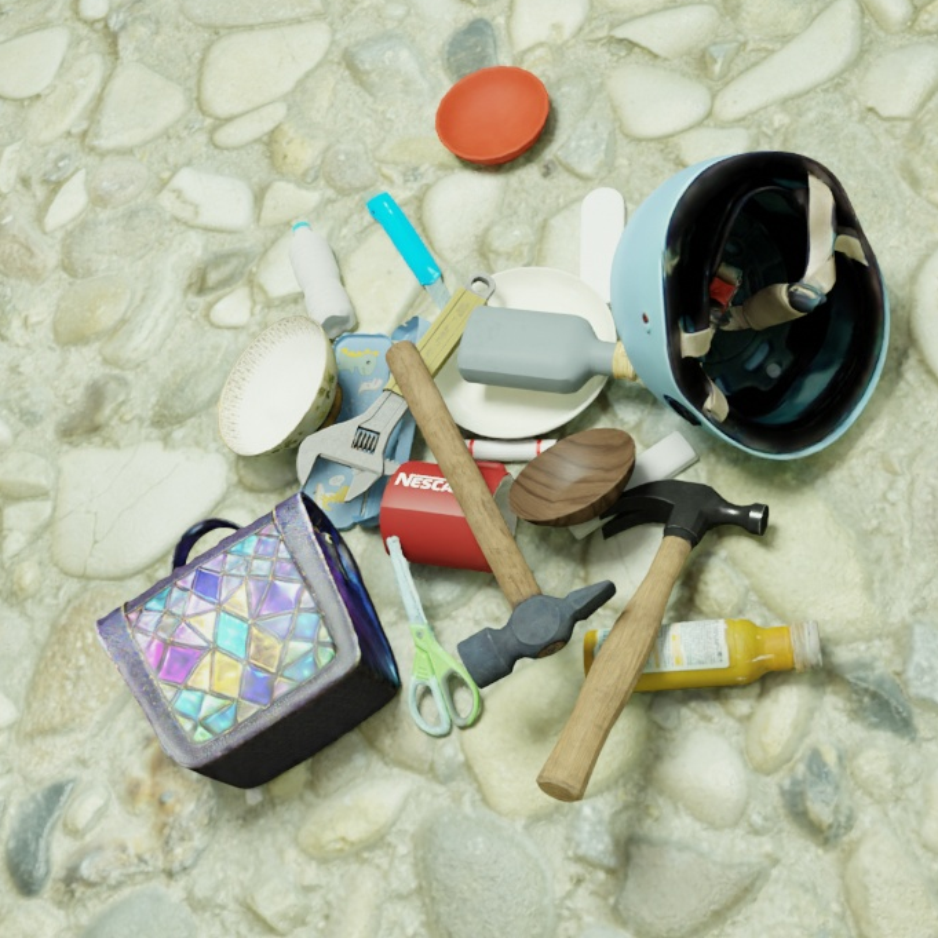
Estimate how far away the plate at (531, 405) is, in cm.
118.5
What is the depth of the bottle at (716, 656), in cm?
101.4
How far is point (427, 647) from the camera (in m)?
1.05
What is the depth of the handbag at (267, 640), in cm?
107.9
